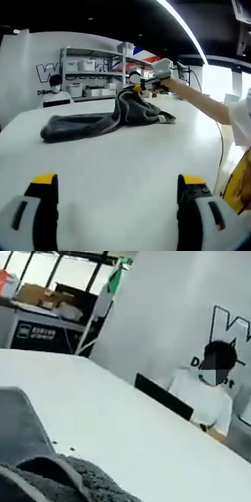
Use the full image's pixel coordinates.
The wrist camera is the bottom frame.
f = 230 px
**Question:** The surface at column 106, row 329 farther than the surface at column 240, row 343 by? A rough figure will do.
**Answer:** About 0.5 metres further away.

**Question:** What's the depth of the seated person seen at column 209, row 395 in this frame? A rough figure will do.
**Answer:** I'd estimate 1.4 metres.

**Question:** If I'm looking through this camera, how far away is the surface at column 85, row 297? A rough figure will do.
**Answer:** Somewhere near 3.1 metres.

**Question:** Please tell me the depth of the surface at column 169, row 417 as seen from the camera. A rough figure will do.
**Answer:** It's about 0.8 metres away.

